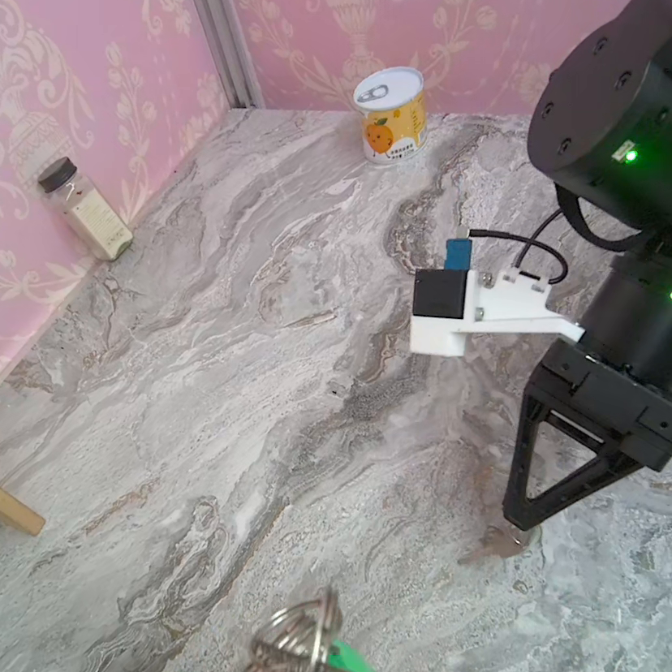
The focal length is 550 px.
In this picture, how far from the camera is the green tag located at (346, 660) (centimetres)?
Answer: 34 cm
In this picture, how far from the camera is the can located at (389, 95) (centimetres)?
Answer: 58 cm
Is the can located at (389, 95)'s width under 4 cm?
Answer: no
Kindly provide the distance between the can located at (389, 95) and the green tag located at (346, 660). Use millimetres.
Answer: 517 mm
